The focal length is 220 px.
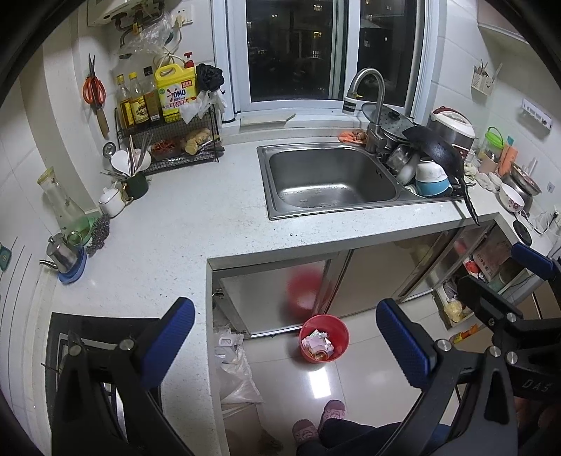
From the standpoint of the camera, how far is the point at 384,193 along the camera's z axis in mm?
626

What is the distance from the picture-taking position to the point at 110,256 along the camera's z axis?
399 millimetres

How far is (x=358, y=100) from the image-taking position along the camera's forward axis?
2.550 ft

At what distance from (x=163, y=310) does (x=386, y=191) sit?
2.232 feet

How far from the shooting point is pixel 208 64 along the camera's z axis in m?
0.525

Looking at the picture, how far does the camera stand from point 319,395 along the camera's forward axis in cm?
74.9

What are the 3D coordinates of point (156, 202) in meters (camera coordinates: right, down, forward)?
(-0.359, -0.094, 0.527)

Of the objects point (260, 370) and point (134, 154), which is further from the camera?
point (260, 370)

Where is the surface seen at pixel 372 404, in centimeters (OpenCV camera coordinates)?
(42.6, 79.7, 69.1)

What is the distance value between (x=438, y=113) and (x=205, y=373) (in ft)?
3.518

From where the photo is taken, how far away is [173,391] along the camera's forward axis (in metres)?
0.230

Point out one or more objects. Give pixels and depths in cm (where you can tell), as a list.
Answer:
- black pan [438,151]: 47.3 cm
- red bin [324,337]: 87.6 cm
- kettle [63,253]
- steel sink [330,179]: 81.9 cm
- white speckled L-shaped counter [196,228]: 45.7 cm

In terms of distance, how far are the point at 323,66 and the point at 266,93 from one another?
0.268 metres

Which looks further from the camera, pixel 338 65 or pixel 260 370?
pixel 260 370

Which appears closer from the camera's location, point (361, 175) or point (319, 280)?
point (319, 280)

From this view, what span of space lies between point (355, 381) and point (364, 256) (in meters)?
0.685

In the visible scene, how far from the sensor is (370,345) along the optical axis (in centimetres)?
89.6

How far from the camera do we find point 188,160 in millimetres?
625
